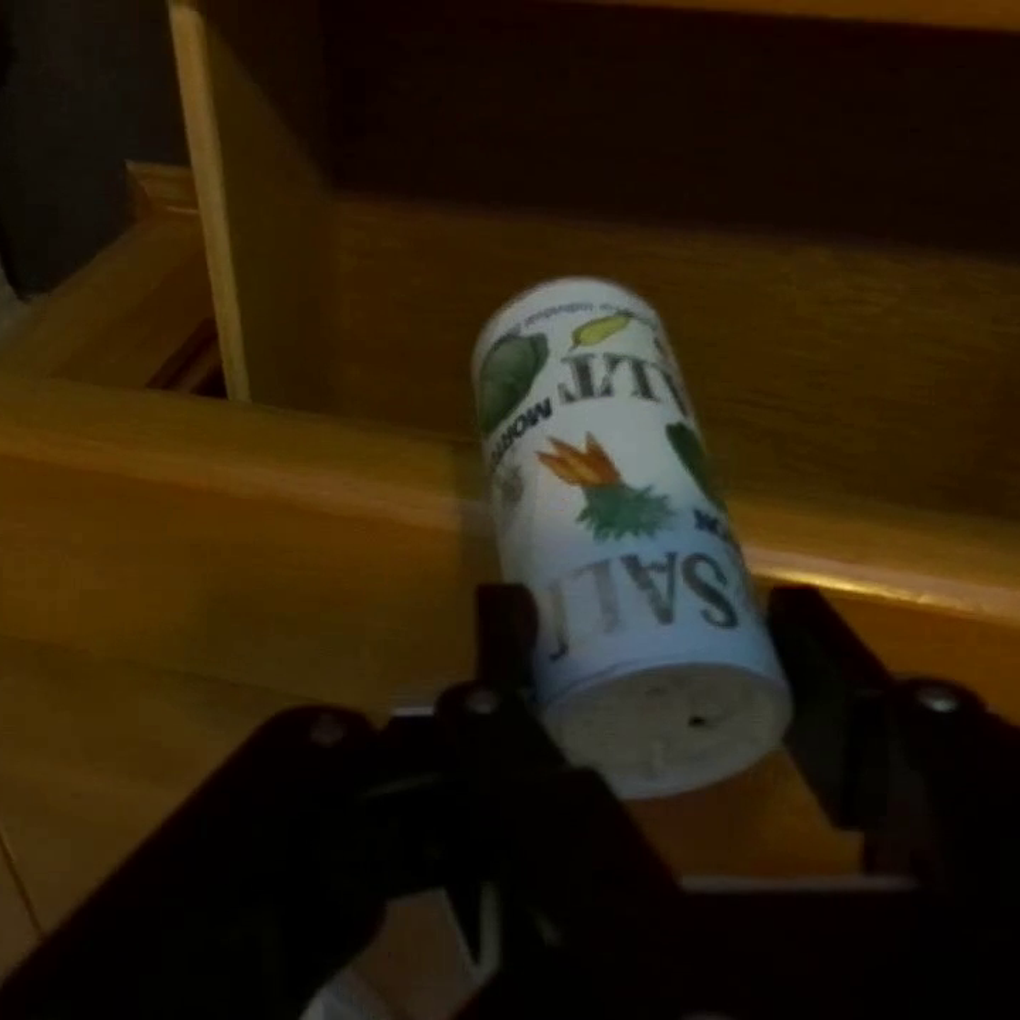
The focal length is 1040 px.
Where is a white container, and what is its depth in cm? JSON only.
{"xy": [655, 667], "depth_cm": 14.8}
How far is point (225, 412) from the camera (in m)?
0.302
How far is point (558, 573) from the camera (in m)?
0.164
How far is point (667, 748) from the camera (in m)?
0.162
